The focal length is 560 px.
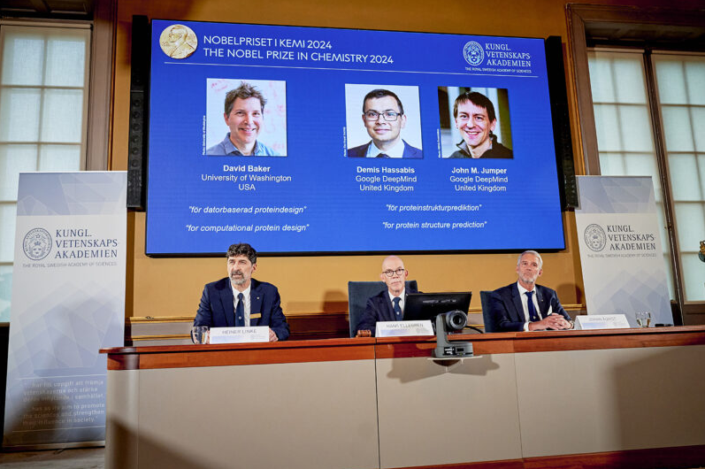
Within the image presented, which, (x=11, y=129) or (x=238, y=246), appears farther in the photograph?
(x=11, y=129)

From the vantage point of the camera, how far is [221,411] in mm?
2479

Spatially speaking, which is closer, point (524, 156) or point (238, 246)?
point (238, 246)

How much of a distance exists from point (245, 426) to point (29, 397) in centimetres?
236

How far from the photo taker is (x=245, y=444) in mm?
2470

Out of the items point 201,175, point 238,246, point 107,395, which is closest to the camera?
point 107,395

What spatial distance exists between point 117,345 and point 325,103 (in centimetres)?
252

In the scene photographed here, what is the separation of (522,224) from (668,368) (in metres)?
2.07

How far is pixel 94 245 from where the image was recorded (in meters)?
4.22

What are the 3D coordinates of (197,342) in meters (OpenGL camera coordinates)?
(-0.88, -0.62, -3.20)

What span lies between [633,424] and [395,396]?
1227 millimetres

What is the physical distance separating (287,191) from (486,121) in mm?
1863

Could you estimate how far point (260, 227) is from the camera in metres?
4.46

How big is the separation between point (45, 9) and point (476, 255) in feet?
14.2

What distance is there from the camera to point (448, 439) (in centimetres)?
262

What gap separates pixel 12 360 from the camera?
13.1 ft

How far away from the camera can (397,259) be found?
12.0 feet

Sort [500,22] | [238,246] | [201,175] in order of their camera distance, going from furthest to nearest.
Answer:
[500,22] → [201,175] → [238,246]

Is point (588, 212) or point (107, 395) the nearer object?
point (107, 395)

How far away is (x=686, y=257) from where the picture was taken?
551 cm

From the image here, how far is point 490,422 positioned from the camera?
2666 mm

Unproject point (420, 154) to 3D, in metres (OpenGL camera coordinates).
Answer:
(0.58, 0.68, -4.76)

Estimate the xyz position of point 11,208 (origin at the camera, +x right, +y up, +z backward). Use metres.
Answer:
(-2.84, 0.22, -4.66)
